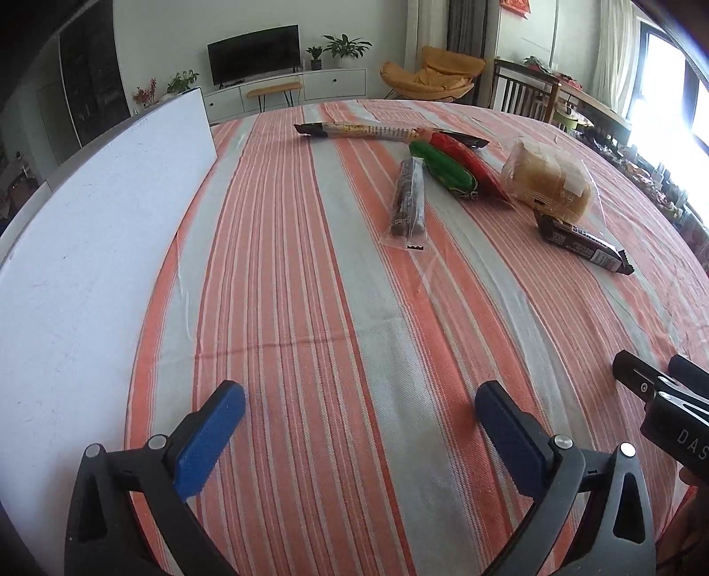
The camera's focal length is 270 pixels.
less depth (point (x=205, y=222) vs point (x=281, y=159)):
Point (x=205, y=222)
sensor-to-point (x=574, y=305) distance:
5.4 inches
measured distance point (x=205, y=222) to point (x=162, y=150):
2.9 inches
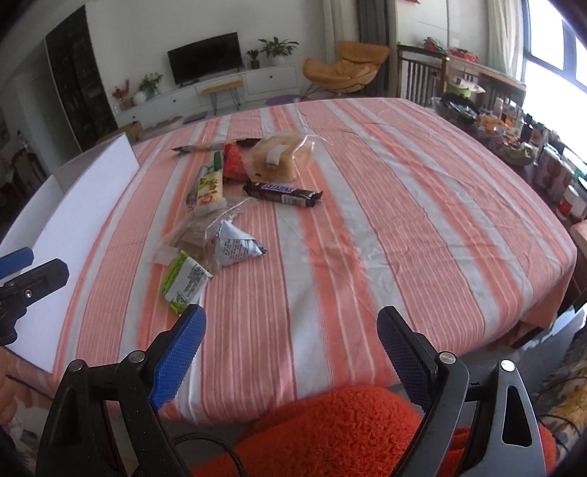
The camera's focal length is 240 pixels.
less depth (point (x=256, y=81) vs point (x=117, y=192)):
Point (x=117, y=192)
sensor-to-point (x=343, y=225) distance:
10.7 inches
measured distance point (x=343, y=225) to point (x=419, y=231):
3.6 inches
